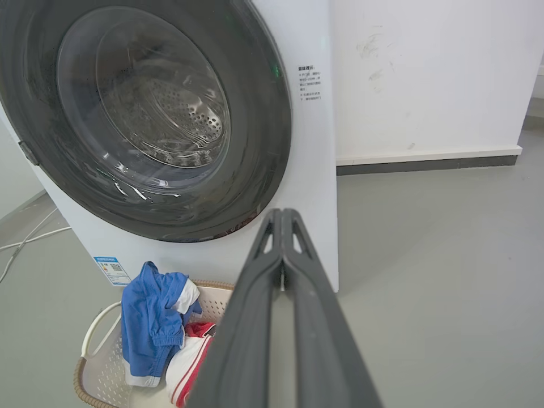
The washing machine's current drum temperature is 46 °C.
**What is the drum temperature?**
The drum temperature is 46 °C.

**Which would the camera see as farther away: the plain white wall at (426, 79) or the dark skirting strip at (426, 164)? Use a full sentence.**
Between the plain white wall at (426, 79) and the dark skirting strip at (426, 164), the more distant from the lens is the dark skirting strip.

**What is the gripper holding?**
The gripper isn't holding anything.

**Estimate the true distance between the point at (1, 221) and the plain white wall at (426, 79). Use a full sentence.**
The estimated distance from the plain white wall at (426, 79) to the point at (1, 221) is 1.701 m.

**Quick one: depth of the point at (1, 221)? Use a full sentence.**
Looking through the camera, the point at (1, 221) is about 1.128 m away.

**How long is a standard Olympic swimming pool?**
A standard Olympic swimming pool is 50 metres long.

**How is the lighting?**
Soft, even and fairly bright

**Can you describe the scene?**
A white front-loading washing machine with a large round dark-rimmed door stands on a grey floor beside a white wall. In front of it is a light-coloured basket with blue, white and red clothes in it. A grey gripper reaches in from the bottom of the view.

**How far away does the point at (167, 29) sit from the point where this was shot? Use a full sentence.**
Looking through the camera, the point at (167, 29) is about 0.377 m away.

